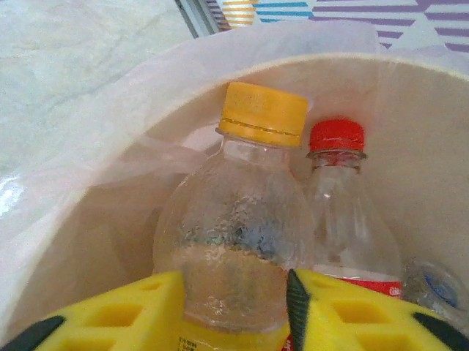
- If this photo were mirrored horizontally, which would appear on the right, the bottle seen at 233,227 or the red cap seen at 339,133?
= the bottle
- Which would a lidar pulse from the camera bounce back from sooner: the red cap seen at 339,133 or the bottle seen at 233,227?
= the bottle
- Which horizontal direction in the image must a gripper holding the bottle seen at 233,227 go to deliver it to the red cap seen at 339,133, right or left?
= right
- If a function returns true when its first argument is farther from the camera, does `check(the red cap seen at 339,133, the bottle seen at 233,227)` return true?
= yes
